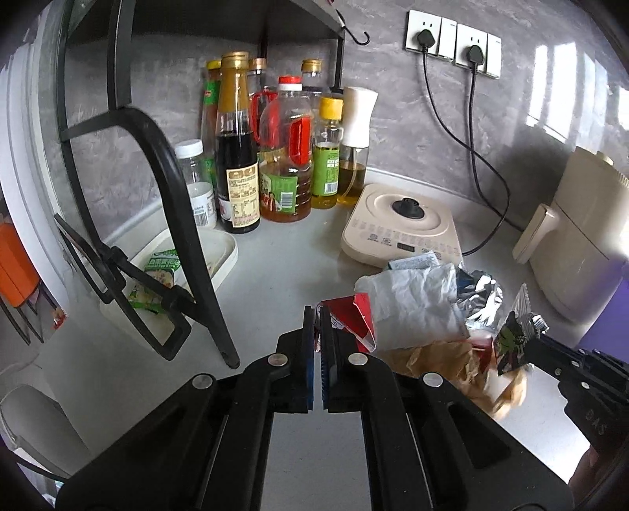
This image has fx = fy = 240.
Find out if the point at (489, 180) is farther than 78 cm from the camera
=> no
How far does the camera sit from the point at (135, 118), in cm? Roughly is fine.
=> about 7 cm
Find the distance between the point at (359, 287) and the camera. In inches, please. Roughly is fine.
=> about 9 in
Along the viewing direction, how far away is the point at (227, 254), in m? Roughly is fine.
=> about 0.28 m
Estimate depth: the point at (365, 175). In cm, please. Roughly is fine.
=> about 45 cm
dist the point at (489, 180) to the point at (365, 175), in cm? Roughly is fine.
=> about 26 cm
